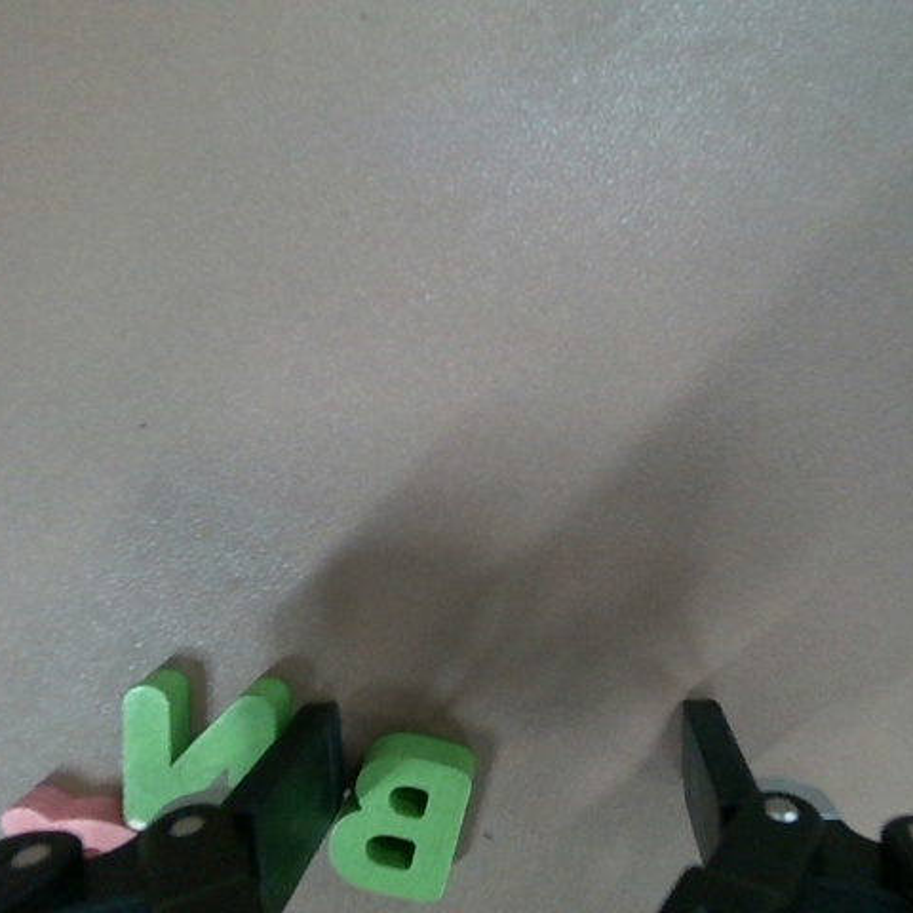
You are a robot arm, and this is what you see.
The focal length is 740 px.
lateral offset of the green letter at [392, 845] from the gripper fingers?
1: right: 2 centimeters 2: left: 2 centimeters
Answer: 2
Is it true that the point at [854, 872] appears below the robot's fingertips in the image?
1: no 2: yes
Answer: 2
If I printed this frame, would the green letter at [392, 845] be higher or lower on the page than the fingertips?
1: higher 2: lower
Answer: 2
